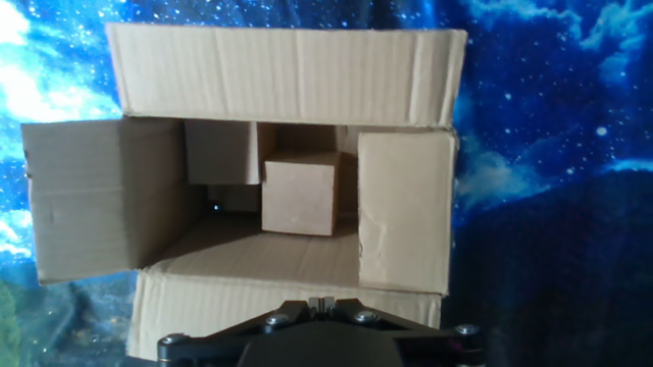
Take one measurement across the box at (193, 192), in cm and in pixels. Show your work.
Actual size: about 24.8 cm
Edges: (30, 189), (450, 197)
Size in pixels = sqrt((450 - 30)^2 + (197 - 189)^2) = 420 px
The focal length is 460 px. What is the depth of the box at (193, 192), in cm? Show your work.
Distance from the camera = focal length * actual size / size in pixels = 460 * 24.8 / 420 = 27.2 cm
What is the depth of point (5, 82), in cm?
44.3
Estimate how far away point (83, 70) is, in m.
0.431
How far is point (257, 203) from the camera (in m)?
0.395
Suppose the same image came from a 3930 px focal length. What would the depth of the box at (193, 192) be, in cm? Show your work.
Distance from the camera = focal length * actual size / size in pixels = 3930 * 24.8 / 420 = 232.1 cm
